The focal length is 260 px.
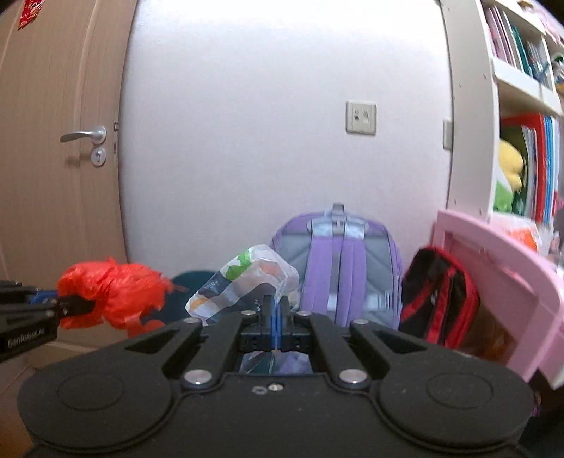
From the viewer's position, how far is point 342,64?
1.861 feet

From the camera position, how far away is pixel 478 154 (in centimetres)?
46.3

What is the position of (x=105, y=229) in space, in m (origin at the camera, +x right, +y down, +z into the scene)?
(-0.512, -0.028, 0.654)

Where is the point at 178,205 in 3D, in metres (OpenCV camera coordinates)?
(-0.295, -0.098, 0.725)

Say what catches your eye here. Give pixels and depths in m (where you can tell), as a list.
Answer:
- snack wrapper (243, 282): 0.140 m
- white shelf (521, 88)
- purple backpack (347, 260): 0.581 m
- pink desk (500, 267): 0.380 m

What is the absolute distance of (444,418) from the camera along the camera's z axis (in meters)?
0.04

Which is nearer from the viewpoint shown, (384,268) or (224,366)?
(224,366)

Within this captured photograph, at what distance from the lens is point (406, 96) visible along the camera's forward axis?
0.57 metres

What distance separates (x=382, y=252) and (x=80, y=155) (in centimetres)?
86.4

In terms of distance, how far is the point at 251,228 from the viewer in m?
0.72

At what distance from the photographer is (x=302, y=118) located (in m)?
0.62

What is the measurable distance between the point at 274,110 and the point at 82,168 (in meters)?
0.57

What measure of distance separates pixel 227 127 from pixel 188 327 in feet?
2.18

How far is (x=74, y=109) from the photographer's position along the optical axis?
515 mm

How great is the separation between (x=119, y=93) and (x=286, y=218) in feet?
2.00

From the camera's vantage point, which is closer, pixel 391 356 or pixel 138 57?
pixel 391 356

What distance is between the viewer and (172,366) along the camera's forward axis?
2.46 inches

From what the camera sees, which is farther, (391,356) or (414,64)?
(414,64)
